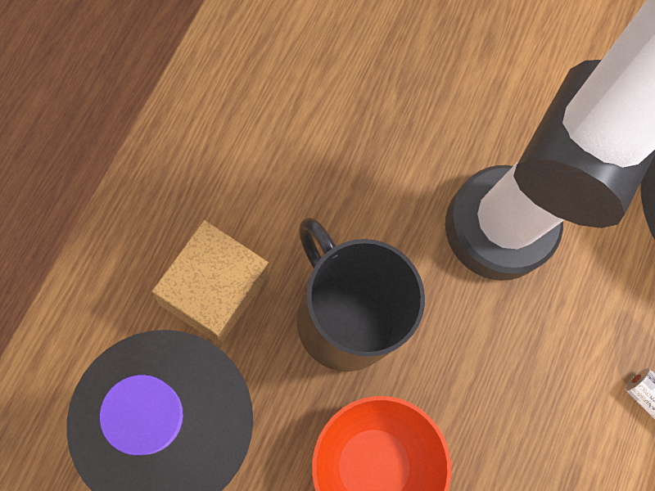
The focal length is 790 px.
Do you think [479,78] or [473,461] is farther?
[479,78]

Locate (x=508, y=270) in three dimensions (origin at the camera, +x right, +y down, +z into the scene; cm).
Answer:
(14.3, 2.0, 62.4)

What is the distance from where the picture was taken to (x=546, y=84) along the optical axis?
27.78 inches

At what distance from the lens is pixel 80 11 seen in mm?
1654

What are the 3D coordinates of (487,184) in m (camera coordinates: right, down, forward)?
(0.130, -0.049, 0.638)

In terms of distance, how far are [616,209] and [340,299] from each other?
246mm

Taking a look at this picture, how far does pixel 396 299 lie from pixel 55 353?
0.266 m

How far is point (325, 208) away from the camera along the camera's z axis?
65.6 cm

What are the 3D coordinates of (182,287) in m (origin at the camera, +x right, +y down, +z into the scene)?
(-0.104, 0.030, 0.569)

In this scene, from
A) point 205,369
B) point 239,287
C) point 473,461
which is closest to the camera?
point 205,369

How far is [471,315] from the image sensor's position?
0.646m

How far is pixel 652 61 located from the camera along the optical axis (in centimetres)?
35.5

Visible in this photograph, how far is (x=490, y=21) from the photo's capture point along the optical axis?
71.6 cm

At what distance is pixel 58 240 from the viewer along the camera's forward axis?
153.1 cm

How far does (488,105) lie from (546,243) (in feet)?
0.463

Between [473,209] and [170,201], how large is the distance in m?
0.246

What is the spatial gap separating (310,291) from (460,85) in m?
0.275

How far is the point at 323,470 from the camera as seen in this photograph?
0.587m

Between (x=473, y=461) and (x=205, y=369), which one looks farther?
(x=473, y=461)

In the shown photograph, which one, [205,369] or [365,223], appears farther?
[365,223]

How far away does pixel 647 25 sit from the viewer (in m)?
0.351

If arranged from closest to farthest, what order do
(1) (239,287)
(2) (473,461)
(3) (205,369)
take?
1. (3) (205,369)
2. (1) (239,287)
3. (2) (473,461)

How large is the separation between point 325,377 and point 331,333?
0.035m
